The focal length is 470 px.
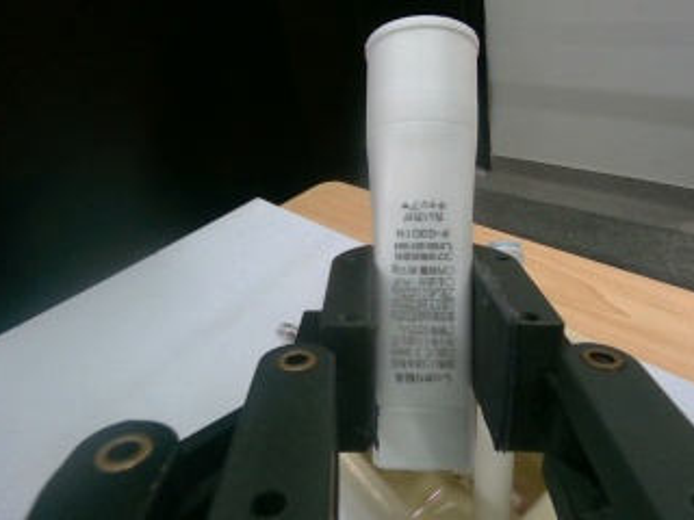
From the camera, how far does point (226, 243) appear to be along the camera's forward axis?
45.7cm

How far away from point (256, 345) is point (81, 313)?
0.180 m

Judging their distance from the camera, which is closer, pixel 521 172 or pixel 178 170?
pixel 178 170

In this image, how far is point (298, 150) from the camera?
50.62 inches

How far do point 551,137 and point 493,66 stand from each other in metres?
0.315

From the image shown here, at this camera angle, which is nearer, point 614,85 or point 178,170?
point 178,170

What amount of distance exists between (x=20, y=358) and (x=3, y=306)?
0.578 m

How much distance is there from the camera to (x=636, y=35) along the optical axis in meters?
1.223

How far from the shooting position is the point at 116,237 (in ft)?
3.117

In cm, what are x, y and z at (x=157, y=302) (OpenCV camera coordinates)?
(-15.5, 3.5, 39.9)

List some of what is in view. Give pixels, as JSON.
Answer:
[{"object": "white tube", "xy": [419, 204]}]

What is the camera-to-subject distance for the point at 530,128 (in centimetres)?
159.9

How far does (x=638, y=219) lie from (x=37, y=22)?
1536 mm

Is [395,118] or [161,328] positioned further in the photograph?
[161,328]

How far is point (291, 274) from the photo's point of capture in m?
0.395

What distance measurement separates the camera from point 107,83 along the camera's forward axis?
0.877 meters

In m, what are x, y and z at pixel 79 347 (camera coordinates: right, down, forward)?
(-0.201, 0.066, 0.369)

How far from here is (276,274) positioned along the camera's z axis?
399 millimetres
